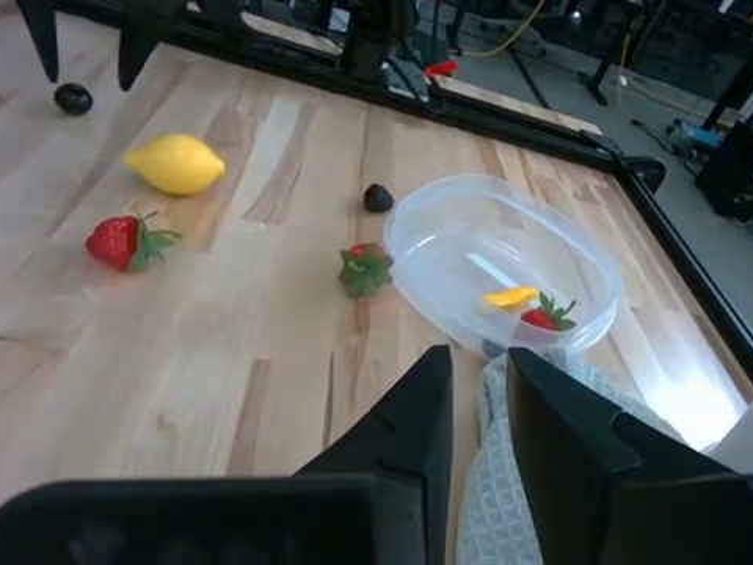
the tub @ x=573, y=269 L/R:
Right
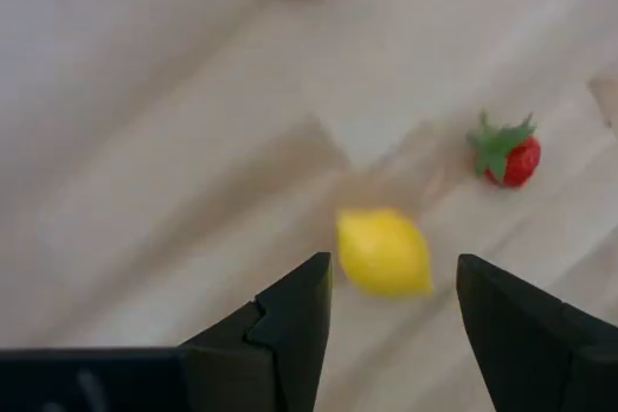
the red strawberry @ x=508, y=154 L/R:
Right
